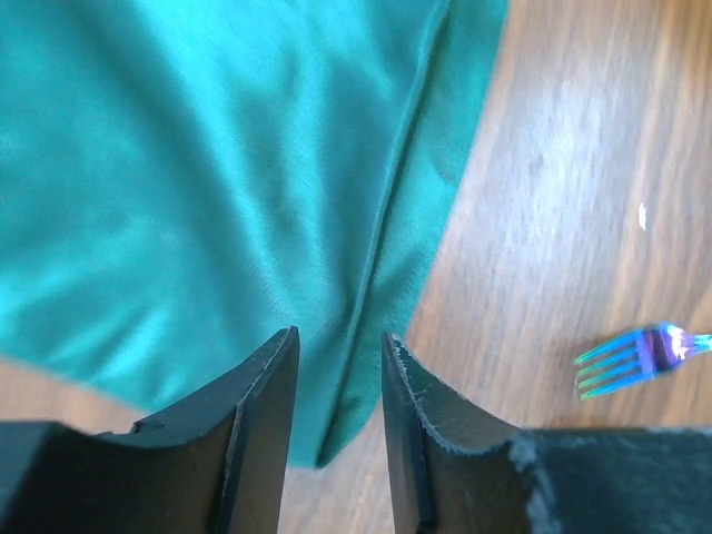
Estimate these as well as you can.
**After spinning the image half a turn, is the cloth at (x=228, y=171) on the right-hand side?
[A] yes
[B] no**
[A]

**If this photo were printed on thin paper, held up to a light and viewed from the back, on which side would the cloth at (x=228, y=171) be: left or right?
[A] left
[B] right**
[B]

